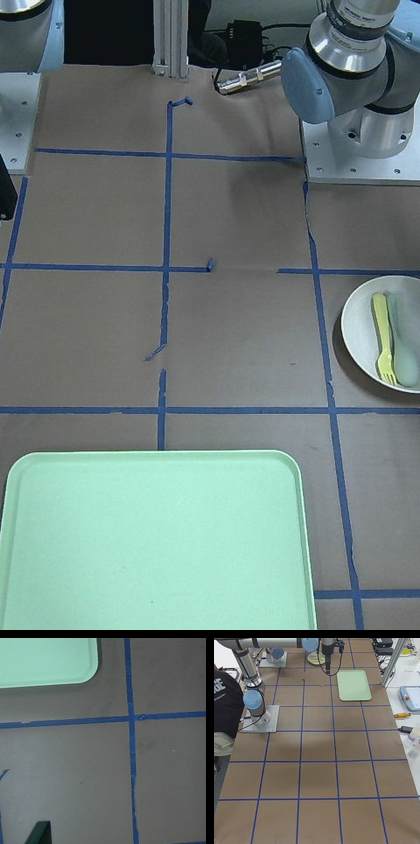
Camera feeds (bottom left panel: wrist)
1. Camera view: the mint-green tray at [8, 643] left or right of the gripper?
left
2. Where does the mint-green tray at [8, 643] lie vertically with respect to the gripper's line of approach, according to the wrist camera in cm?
17.7 centimetres up
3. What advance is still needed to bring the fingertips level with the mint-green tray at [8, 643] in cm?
28.5 centimetres
